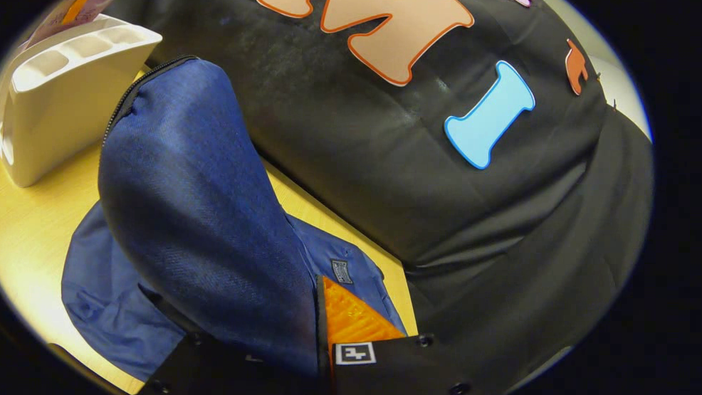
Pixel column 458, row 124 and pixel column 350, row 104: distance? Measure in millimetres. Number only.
245
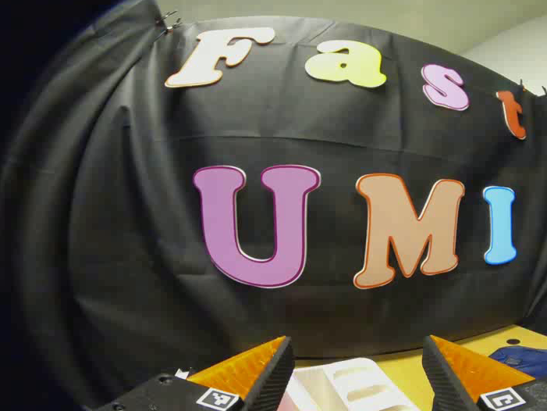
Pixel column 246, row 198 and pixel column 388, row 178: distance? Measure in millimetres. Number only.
332
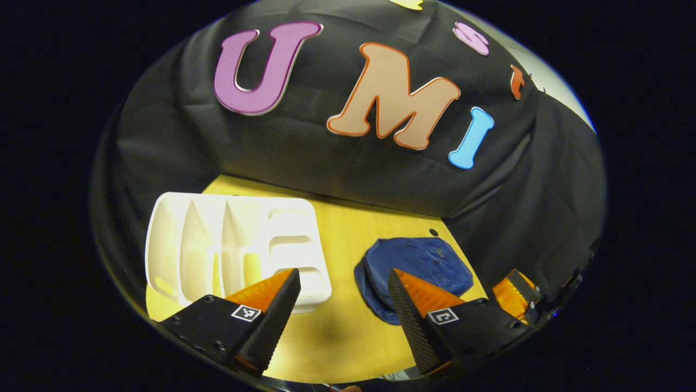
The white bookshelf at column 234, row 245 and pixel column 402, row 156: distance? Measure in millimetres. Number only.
553
